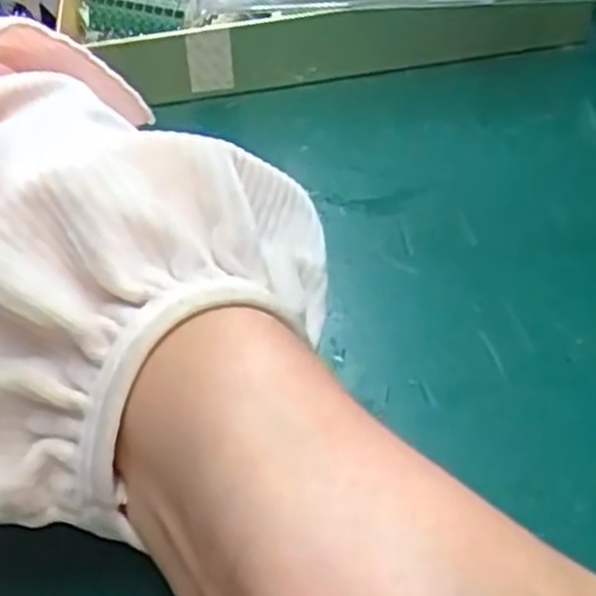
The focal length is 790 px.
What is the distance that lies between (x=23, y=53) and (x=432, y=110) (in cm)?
23.4

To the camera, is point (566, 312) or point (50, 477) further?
point (566, 312)

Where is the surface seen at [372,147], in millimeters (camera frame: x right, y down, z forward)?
(38, -76, 398)

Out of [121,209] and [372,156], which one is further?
[372,156]

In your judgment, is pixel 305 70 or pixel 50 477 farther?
pixel 305 70

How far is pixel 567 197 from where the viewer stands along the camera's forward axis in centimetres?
35.9

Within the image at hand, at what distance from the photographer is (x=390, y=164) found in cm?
38.2

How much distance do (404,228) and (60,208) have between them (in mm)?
181

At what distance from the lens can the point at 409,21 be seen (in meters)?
0.458

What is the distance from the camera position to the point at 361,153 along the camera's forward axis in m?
0.396

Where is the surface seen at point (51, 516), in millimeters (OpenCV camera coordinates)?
(-57, 50, 182)

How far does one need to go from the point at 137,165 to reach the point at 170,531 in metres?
0.090

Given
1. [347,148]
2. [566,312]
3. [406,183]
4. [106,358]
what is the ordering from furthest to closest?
1. [347,148]
2. [406,183]
3. [566,312]
4. [106,358]

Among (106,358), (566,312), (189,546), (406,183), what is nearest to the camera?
(189,546)

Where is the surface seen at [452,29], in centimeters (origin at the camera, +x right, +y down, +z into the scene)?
(9.2, -16.0, 46.6)

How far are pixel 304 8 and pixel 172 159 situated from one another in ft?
0.928

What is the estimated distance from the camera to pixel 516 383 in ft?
0.940

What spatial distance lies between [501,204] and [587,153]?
0.228ft

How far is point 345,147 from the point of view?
1.329 feet

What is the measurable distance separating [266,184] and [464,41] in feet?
0.973

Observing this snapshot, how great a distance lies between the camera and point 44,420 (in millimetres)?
180

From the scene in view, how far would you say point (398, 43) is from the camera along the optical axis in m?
0.466

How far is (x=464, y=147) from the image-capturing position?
38.9 cm
